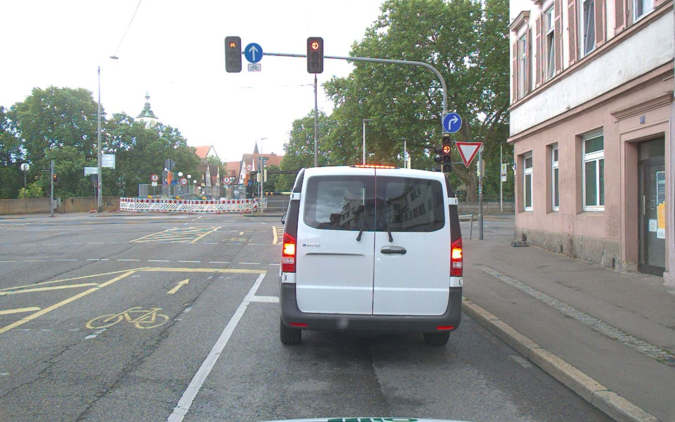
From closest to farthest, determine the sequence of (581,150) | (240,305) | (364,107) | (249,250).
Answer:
(240,305)
(581,150)
(249,250)
(364,107)

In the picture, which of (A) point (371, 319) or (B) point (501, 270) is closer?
(A) point (371, 319)

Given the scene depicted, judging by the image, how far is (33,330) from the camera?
669cm

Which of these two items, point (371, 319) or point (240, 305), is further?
point (240, 305)

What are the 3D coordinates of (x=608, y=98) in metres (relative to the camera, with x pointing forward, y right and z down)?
(12.05, 5.64, -2.20)

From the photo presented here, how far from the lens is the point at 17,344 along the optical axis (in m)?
6.02

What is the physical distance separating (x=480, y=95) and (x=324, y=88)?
12197 mm

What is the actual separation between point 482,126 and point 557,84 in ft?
114

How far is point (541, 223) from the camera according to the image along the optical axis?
55.2 ft

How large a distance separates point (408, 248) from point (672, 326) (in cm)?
393

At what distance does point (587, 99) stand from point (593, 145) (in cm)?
118

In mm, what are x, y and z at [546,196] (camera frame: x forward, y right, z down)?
(16377, 5876, -294)

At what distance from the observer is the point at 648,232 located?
1118cm

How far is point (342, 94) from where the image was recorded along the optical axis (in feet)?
155

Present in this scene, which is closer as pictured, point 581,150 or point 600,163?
point 600,163

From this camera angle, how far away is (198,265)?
41.4 ft

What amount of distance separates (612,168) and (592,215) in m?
1.48

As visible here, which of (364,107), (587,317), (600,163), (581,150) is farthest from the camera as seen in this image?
(364,107)

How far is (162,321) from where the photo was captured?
7138 mm

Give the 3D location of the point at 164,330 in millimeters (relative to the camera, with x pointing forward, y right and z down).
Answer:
(6743, -2123, 1388)

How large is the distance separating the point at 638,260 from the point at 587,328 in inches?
212

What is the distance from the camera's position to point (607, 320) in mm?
7448

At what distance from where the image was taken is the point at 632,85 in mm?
10978
